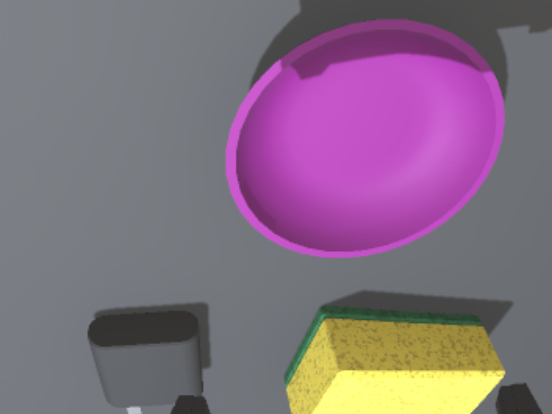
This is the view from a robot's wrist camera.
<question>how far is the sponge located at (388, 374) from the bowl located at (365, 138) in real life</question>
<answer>It comes to 3.9 inches.</answer>
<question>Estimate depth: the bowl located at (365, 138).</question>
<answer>The bowl located at (365, 138) sits about 7.9 inches away.</answer>
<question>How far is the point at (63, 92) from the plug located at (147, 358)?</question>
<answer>Roughly 4.4 inches in a straight line.</answer>
